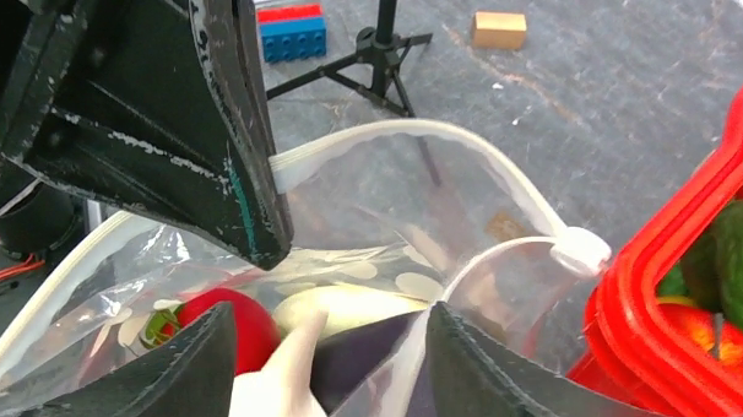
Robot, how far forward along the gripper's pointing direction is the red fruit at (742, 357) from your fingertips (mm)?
22 mm
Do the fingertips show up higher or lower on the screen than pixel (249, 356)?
higher
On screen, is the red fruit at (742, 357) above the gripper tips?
no
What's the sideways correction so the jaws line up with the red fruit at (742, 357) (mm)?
right by 169 mm
